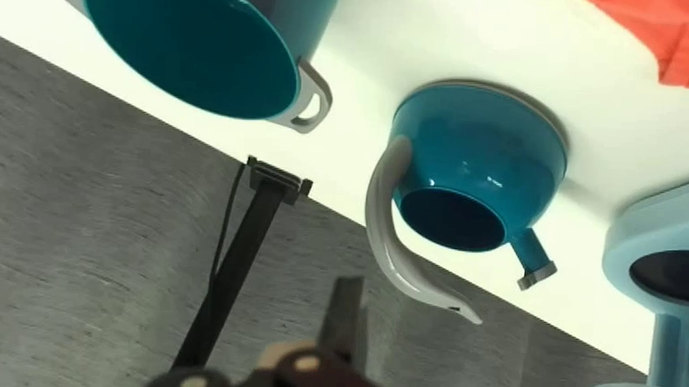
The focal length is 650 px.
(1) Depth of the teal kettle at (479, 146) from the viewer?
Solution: 40.0 centimeters
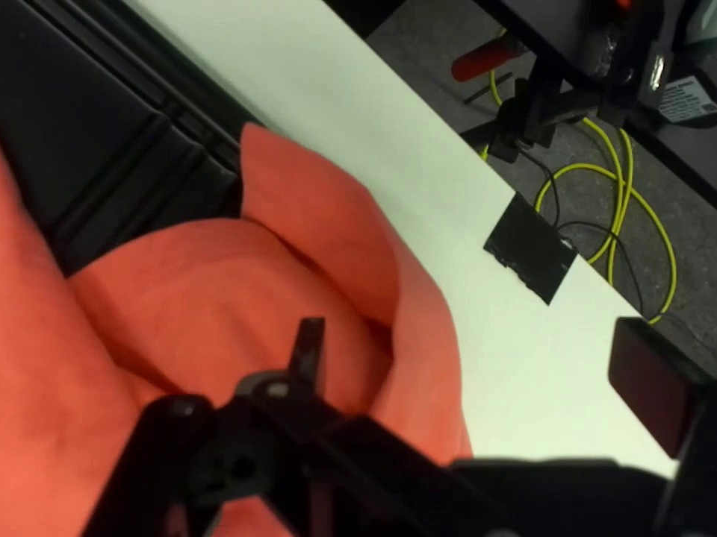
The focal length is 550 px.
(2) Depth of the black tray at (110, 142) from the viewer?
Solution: 20.3 centimeters
